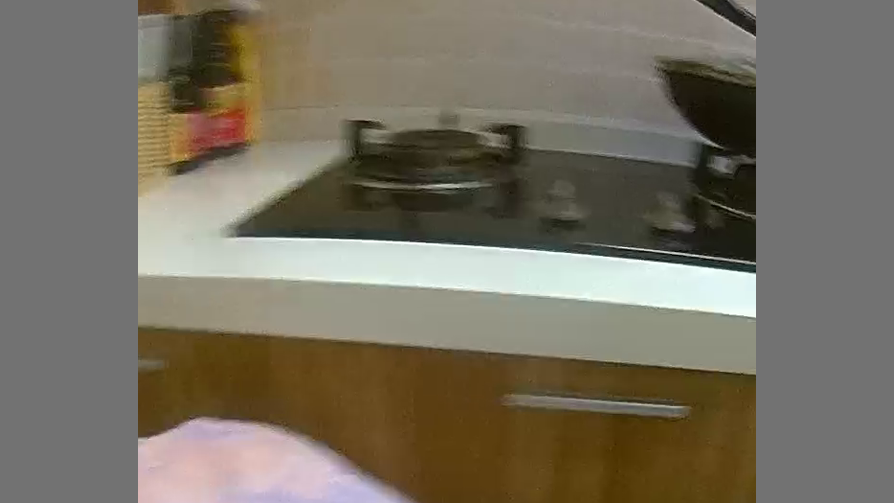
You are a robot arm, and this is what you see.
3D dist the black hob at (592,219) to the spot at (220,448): 37.9 cm.
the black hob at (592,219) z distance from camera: 53.9 cm.
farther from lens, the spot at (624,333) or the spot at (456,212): The spot at (456,212).
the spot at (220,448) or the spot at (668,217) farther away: The spot at (668,217).
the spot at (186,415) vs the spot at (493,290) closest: The spot at (493,290).
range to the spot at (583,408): 43.8 cm.
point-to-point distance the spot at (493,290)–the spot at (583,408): 12.2 cm.
